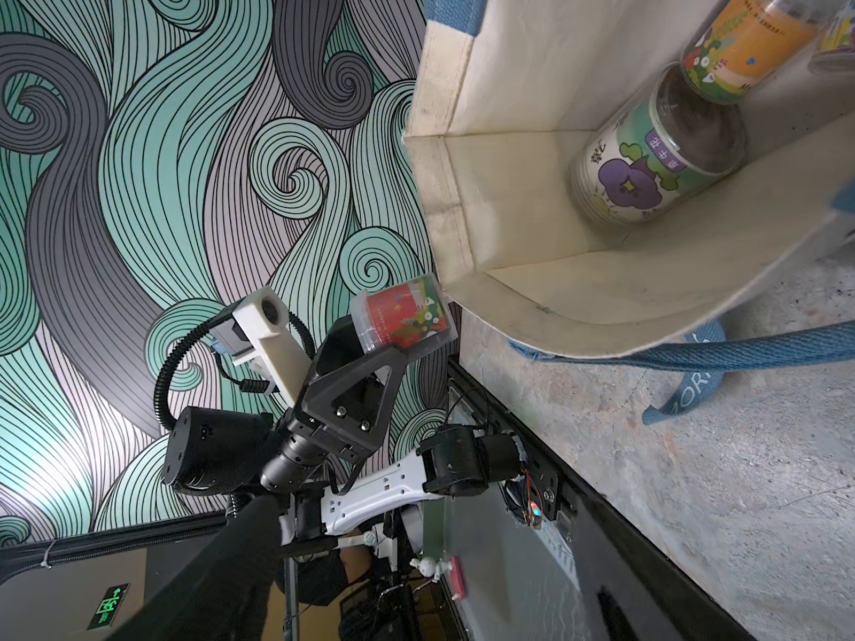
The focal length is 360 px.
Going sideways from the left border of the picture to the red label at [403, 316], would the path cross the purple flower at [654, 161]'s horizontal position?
no
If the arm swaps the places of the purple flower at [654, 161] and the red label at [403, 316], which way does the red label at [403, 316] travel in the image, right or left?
right
